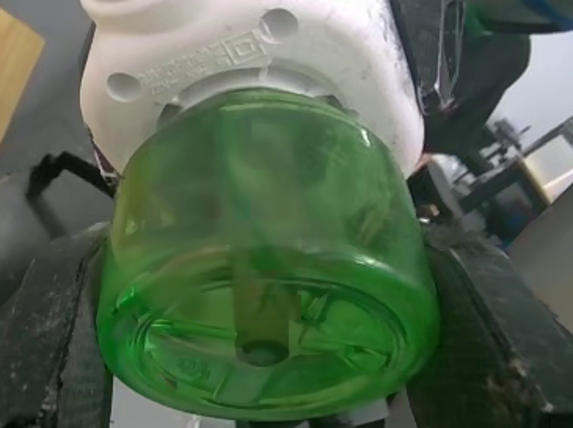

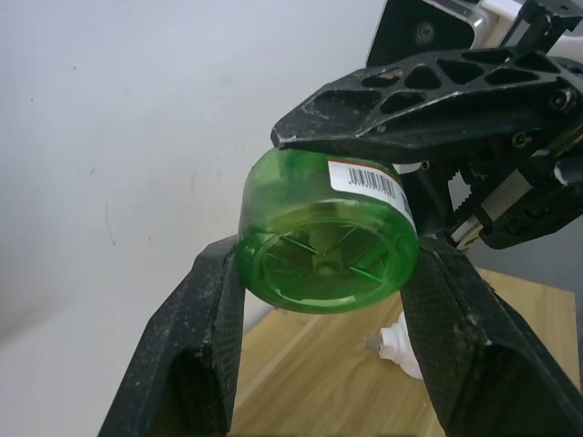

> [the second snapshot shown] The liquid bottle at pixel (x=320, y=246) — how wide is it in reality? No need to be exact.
approx. 4 cm
